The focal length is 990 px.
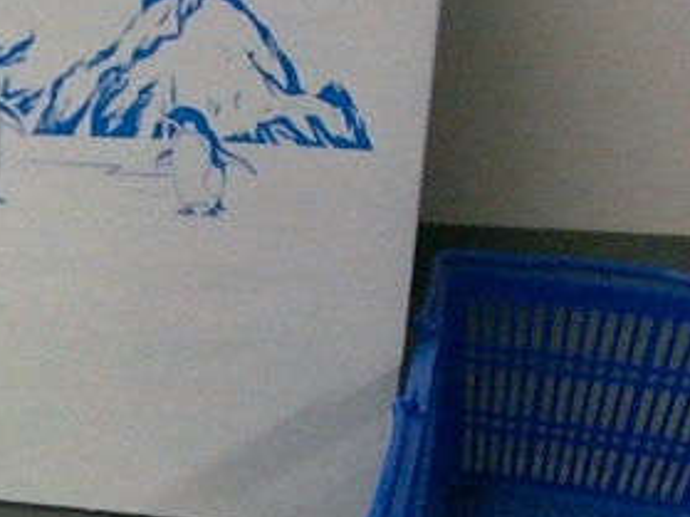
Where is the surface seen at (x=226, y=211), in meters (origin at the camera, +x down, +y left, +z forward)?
(-0.034, 0.087, 0.722)

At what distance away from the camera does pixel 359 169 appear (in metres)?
0.70

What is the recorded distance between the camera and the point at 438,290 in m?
0.84

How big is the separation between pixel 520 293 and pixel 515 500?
0.22m

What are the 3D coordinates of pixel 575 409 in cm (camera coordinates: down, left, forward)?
(14.2, -21.3, 93.5)

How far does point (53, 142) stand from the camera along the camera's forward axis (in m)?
0.70

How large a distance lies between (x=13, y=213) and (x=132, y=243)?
92 millimetres

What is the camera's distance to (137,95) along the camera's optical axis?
687 mm

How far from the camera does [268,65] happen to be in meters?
0.68

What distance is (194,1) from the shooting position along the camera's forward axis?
660 mm

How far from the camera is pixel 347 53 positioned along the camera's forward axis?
0.67 metres

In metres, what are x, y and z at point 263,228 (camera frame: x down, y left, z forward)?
(-0.021, 0.061, 0.726)

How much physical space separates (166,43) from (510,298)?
1.278 feet

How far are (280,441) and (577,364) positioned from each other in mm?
291

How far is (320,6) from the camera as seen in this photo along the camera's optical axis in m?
0.66

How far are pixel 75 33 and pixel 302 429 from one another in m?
0.35

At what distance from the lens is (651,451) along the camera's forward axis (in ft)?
3.08
